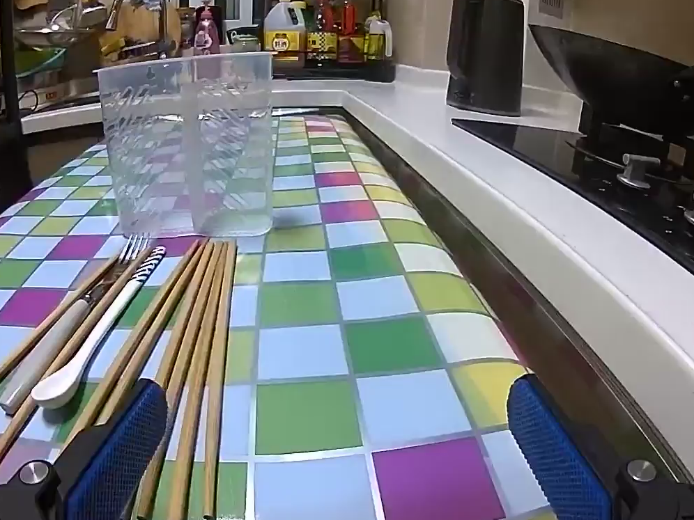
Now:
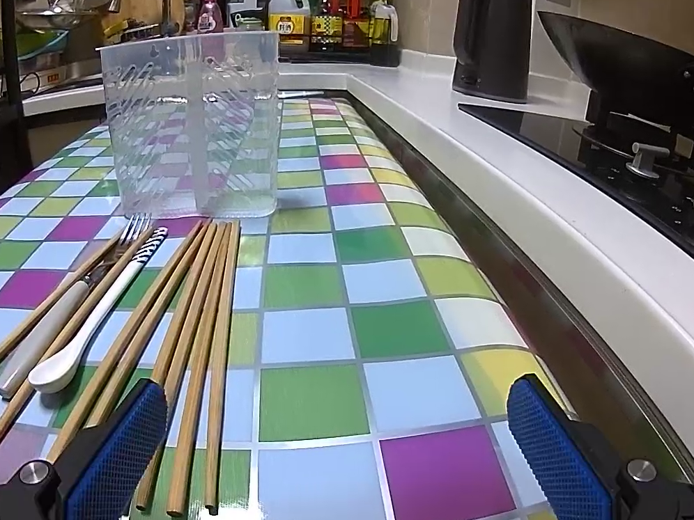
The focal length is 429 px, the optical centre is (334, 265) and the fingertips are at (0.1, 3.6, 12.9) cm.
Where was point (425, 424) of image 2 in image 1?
[417, 436]
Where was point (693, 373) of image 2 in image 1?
[681, 381]
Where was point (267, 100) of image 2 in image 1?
[262, 118]
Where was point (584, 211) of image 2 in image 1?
[576, 224]
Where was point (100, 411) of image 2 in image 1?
[101, 423]
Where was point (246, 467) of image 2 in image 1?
[243, 480]
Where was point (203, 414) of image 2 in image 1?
[201, 428]
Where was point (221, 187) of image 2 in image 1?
[217, 206]
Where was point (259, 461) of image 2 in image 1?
[255, 474]
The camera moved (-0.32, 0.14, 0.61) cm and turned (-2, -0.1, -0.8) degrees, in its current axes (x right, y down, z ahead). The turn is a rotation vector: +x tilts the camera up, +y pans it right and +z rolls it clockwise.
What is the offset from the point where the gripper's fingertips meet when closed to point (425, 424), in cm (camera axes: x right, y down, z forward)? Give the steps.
In image 1: (417, 436)
Lens distortion: small
Without the rotation = (417, 436) rotated by (2, 0.1, 0.8) degrees = (414, 420)
Parallax in x = 414 - 425 = -11 px
Pixels from centre = 414 - 334 = 80 px
Depth = (focal length * move right - pixels from centre * move ahead) / parallax = (429 * (-0.32) - 80 * 0.61) / (-11) = (-137.28 - 48.8) / (-11) = -186.08 / (-11) = 16.9 cm
Right of the camera ≈ 3.8 cm
Down from the camera ≈ 6.7 cm
From the fingertips = (right, down, depth) - fingertips = (3.8, 6.7, 16.9) - (0.1, 3.6, 12.9) = (3.7, 3.1, 4.0) cm
Would closing now pinch that exact spot? no
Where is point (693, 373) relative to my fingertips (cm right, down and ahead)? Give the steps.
In image 1: (681, 381)
Lens distortion: too large to triangulate
Depth ≈ 13.5 cm
Right of the camera ≈ 15.9 cm
Down from the camera ≈ 4.8 cm
From the fingertips = (right, down, depth) - fingertips = (15.9, 4.8, 13.5) - (0.1, 3.6, 12.9) = (15.8, 1.2, 0.6) cm
Would closing now pinch that exact spot? no
